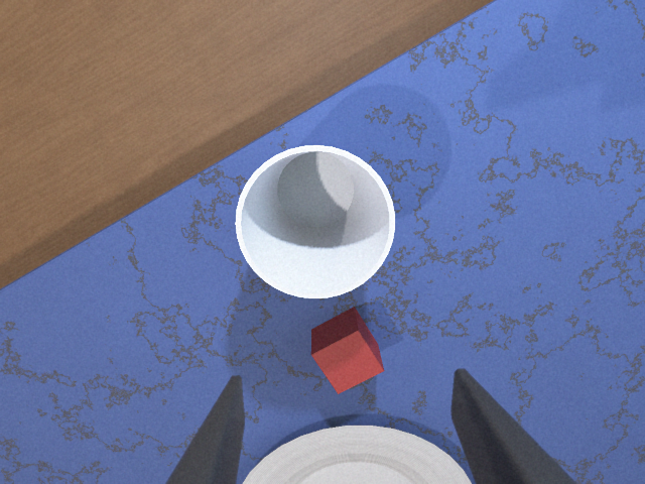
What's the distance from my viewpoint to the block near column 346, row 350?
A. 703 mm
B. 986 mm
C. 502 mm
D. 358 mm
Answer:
D.
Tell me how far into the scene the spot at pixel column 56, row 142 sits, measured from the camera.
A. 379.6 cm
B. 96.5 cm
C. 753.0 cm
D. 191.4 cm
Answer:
B.
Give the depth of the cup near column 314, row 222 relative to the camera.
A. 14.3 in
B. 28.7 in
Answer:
A.
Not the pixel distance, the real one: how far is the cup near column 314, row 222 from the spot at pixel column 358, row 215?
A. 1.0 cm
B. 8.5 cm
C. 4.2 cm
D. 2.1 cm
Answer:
C.
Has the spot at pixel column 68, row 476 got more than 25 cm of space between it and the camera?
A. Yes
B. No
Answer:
A.
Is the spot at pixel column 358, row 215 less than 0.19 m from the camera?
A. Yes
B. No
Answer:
B.
